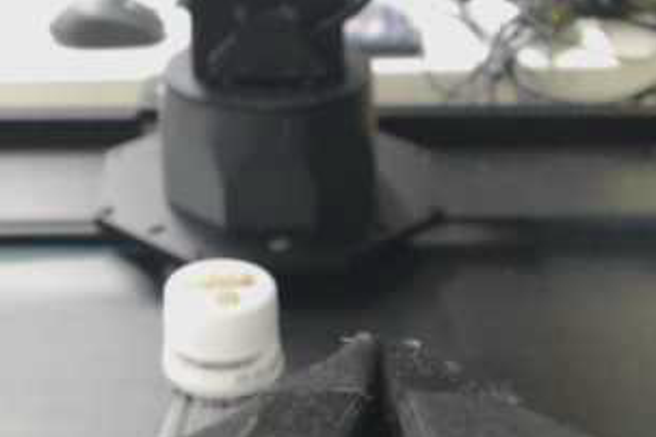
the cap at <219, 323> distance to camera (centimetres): 37.9
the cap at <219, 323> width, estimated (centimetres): 3.2
